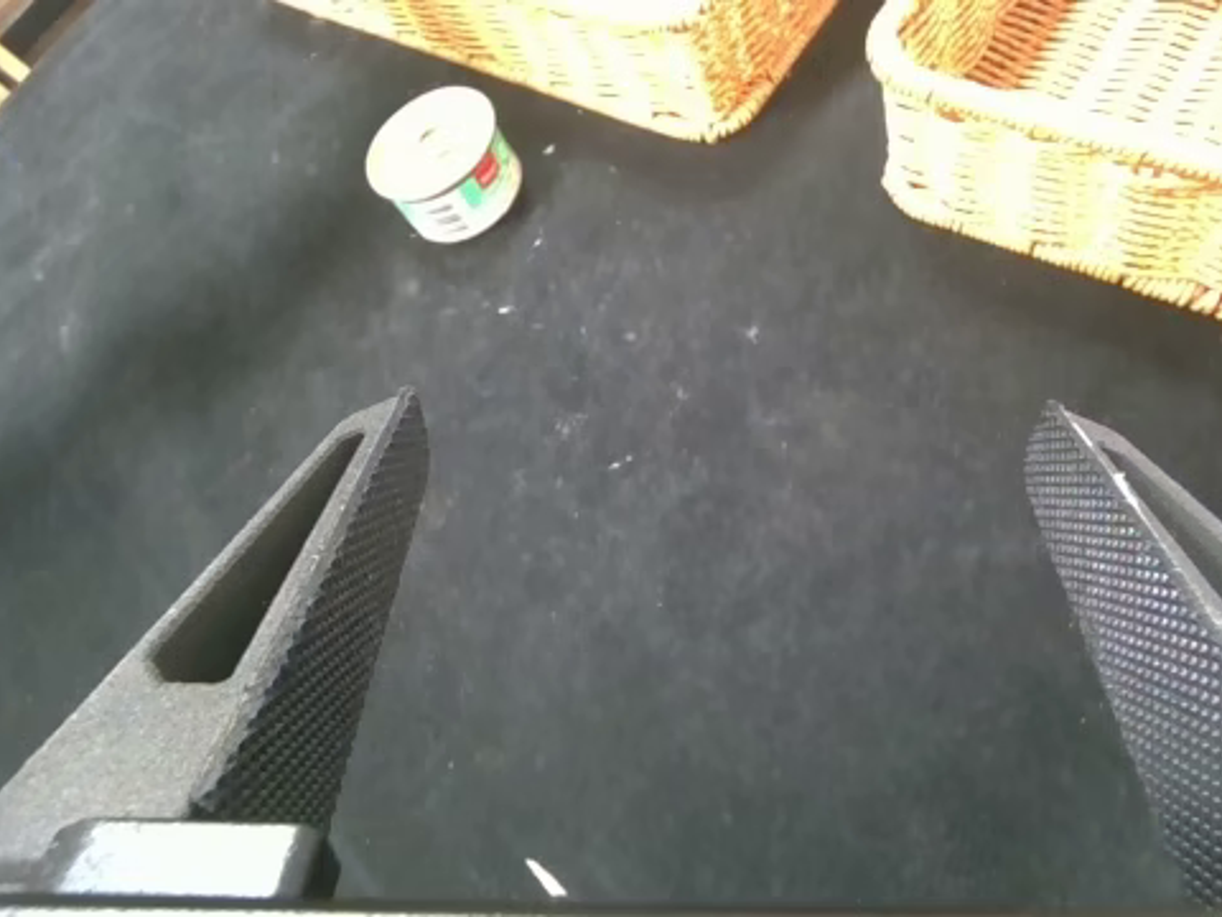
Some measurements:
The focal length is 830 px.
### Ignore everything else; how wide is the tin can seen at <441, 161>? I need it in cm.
6.2 cm

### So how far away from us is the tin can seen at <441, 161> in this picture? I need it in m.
0.378 m

